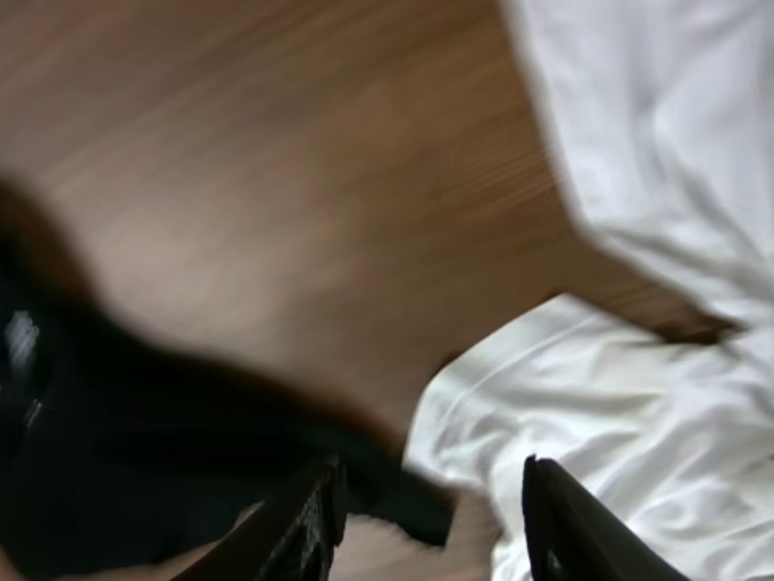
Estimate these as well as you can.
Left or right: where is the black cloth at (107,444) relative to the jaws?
Left.
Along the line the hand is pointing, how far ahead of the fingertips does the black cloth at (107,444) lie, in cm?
21.2cm.
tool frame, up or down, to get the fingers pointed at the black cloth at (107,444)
Down.
